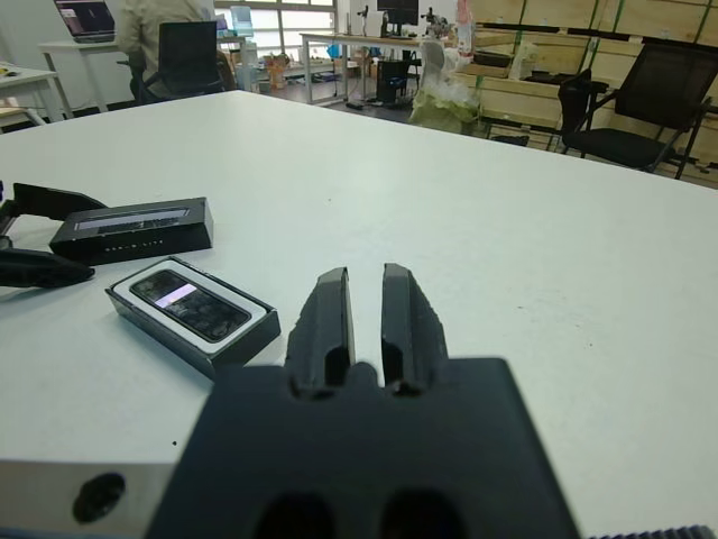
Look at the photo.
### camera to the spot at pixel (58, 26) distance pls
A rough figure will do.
2.5 m

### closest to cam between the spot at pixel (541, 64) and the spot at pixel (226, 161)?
the spot at pixel (226, 161)

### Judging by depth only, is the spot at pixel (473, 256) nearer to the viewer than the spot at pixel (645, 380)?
no

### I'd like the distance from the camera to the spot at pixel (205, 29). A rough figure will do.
1.9 m

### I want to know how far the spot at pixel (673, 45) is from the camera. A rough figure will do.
1.8 m

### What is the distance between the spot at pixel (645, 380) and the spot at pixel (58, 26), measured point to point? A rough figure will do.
4.1 m

